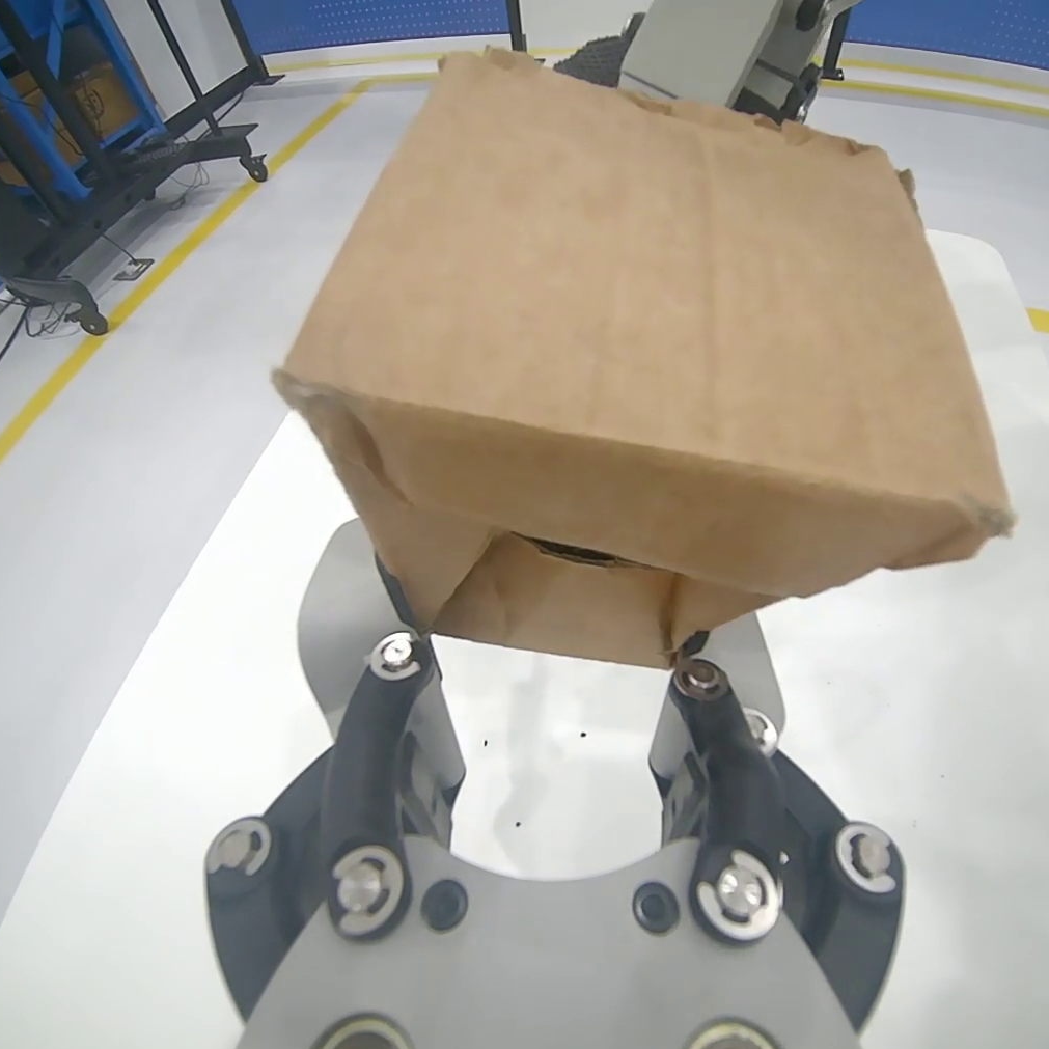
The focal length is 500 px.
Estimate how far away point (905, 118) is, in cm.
192.0
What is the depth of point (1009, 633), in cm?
27.9
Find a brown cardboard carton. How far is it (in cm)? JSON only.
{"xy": [628, 375], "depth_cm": 5.4}
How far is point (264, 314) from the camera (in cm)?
144.5
